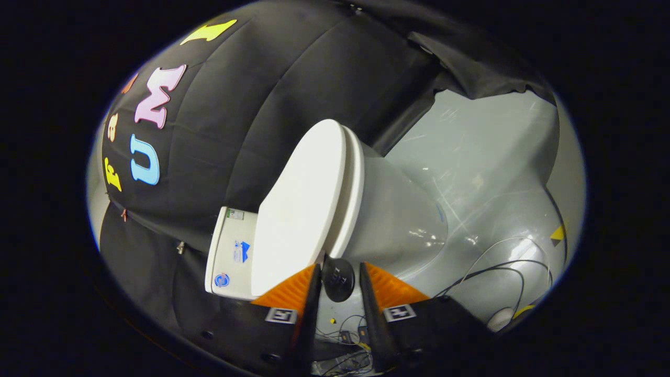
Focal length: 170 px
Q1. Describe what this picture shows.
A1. A fisheye view past a gripper's orange-tipped fingers shows a white toilet with its lid closed, in front of black fabric with colorful letters on it, with cables on a shiny grey floor.

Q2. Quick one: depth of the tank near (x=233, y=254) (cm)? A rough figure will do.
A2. 41 centimetres

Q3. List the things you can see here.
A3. Toilet, black fabric, colorful letters, cables, grey floor, gripper fingers

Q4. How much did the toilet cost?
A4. Can't tell from the photo.

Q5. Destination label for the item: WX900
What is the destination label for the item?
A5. The destination label for the item is WX900.

